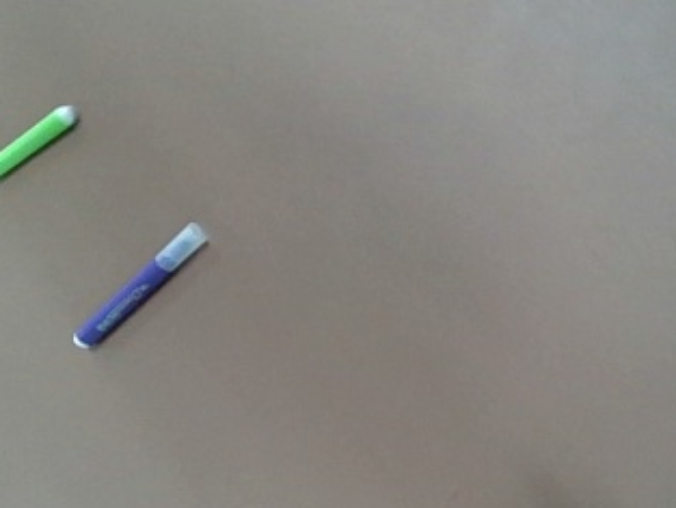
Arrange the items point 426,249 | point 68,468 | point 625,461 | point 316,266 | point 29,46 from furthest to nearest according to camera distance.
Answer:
point 29,46 → point 68,468 → point 316,266 → point 426,249 → point 625,461

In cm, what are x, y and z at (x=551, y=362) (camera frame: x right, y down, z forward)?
(11.1, 5.6, 43.0)

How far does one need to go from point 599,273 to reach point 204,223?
264 millimetres

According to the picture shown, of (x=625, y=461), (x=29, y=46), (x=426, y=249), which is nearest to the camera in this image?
(x=625, y=461)

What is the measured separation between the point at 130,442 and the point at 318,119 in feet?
0.84

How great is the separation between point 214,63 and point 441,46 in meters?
0.17

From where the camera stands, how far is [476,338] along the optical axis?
45.3 cm

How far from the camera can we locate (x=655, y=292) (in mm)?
406

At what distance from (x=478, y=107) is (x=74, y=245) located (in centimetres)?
32.7

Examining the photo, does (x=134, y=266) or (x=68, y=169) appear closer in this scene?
(x=134, y=266)

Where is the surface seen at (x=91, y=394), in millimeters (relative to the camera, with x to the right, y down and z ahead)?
(-177, 102, 602)

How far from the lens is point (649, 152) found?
41.5 centimetres

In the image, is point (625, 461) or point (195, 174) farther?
point (195, 174)

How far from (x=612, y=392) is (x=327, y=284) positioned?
17.8 centimetres

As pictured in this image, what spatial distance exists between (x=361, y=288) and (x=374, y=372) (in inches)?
1.97

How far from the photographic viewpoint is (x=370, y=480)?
0.48m

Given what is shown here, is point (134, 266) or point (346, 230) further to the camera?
point (134, 266)

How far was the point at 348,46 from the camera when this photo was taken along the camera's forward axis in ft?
1.69

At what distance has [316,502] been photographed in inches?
19.45

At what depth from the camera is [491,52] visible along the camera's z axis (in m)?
0.47

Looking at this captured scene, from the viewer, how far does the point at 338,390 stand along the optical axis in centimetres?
49.5

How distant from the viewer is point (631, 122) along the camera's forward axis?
16.56 inches

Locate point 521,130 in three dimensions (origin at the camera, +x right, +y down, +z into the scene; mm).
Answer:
(99, -66, 452)
